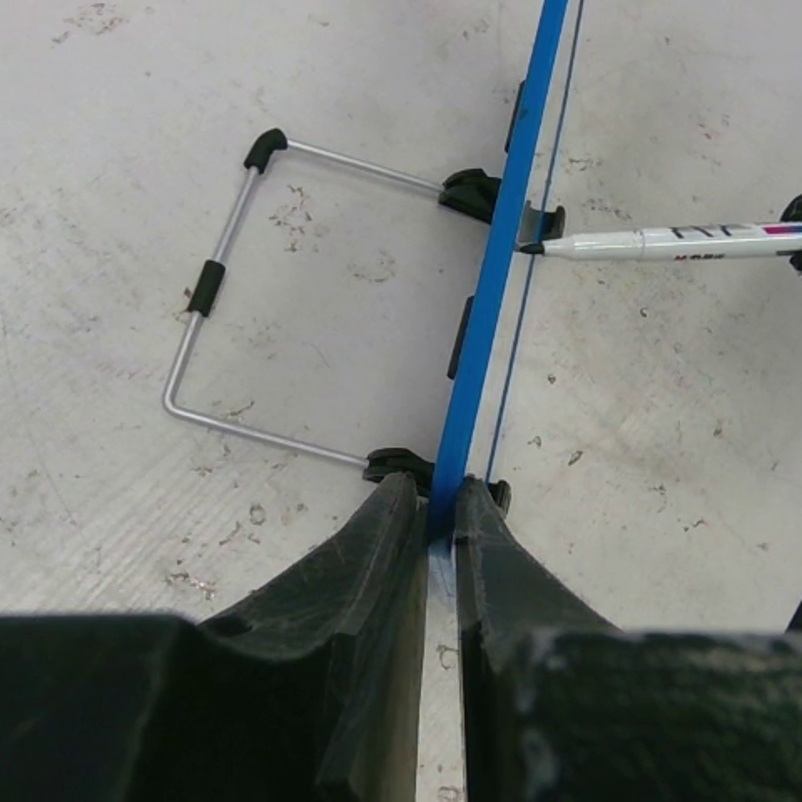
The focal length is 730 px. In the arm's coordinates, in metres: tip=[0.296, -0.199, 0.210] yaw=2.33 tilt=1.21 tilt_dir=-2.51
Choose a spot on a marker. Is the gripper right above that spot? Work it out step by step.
Marker: pixel (724, 241)
Spot straight below the gripper: (310, 568)
Offset right in the picture ≈ 0.089 m
Offset up in the picture ≈ 0.082 m
Picture right, in the arm's axes = (cos(yaw), sin(yaw)) = (cos(2.33), sin(2.33)) = (-0.688, 0.725)
Picture up, in the arm's axes = (-sin(yaw), cos(yaw)) = (-0.725, -0.688)
Move = offset right · picture right + offset up · picture up = 0.089 · (-0.688, 0.725) + 0.082 · (-0.725, -0.688) = (-0.121, 0.008) m
New position = tip + move = (0.296, -0.199) + (-0.121, 0.008) = (0.175, -0.191) m
Length of the move = √((-0.121)² + 0.008²) = 0.121 m
Lined up (within 0.02 m)? 0.121 ≥ 0.02, so no
